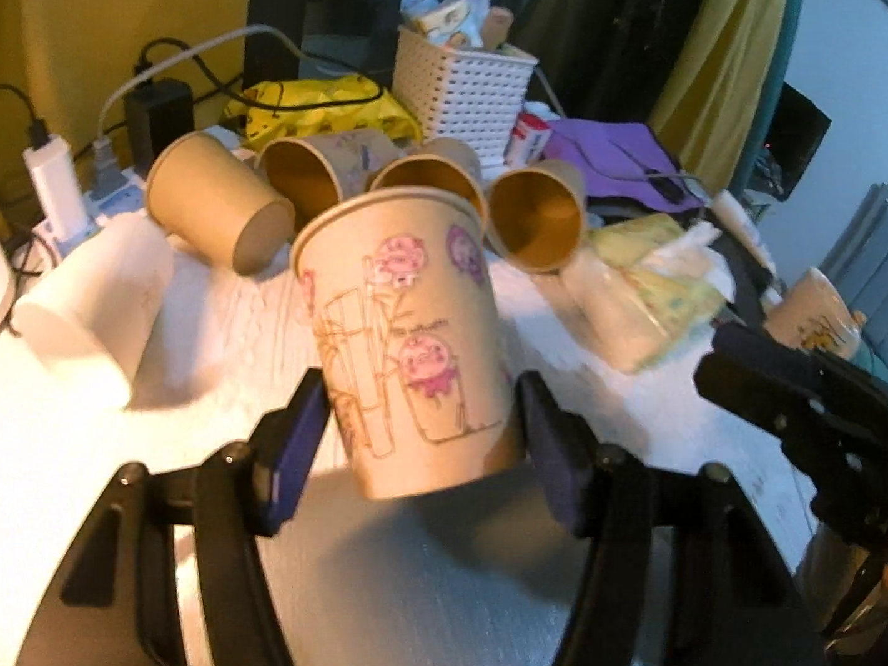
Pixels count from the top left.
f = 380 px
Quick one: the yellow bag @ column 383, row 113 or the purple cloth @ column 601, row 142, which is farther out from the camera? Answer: I'd go with the purple cloth.
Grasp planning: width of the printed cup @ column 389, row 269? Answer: I'd estimate 2.2 inches.
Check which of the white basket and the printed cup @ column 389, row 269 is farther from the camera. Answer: The white basket lies farther out.
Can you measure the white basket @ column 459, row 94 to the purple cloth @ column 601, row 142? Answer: Around 8.0 inches, point to point.
